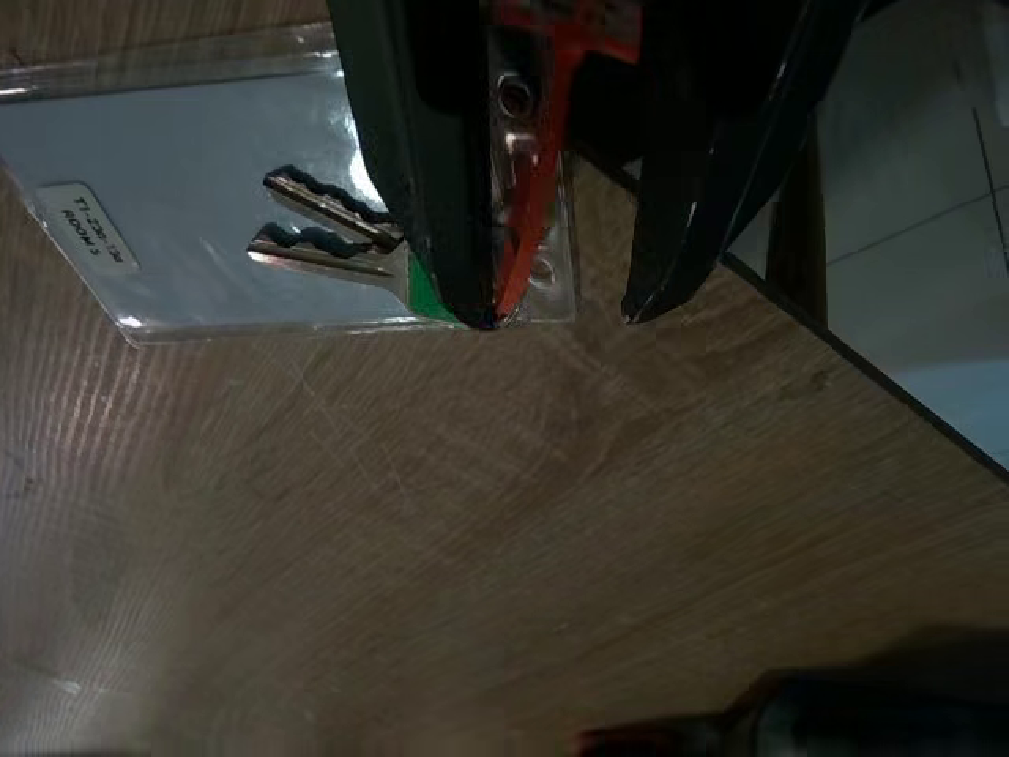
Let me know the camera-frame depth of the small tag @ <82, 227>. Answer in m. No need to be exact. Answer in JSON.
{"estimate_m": 0.14}
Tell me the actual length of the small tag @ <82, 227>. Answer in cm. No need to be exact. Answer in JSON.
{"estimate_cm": 2}
